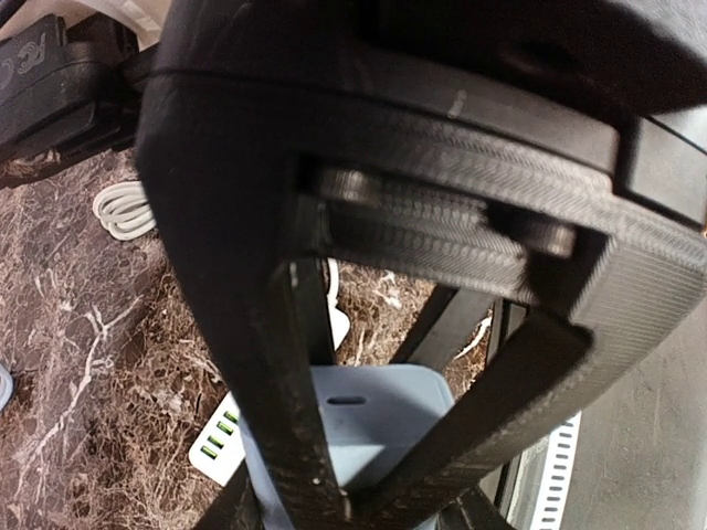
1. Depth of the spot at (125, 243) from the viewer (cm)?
Seen from the camera, the spot at (125, 243) lies at a depth of 31.1 centimetres.
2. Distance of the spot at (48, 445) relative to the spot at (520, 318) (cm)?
In the real scene, the spot at (520, 318) and the spot at (48, 445) are separated by 45.5 centimetres, point to point.
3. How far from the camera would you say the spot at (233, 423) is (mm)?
Along the camera's viewing axis, the spot at (233, 423) is 245 millimetres out.
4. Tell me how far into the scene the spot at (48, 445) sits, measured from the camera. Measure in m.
From the viewpoint of this photo, the spot at (48, 445) is 0.228 metres away.
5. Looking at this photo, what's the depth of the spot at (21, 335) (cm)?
The spot at (21, 335) sits 25.7 centimetres from the camera.
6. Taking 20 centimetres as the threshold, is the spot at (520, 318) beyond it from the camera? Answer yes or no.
yes
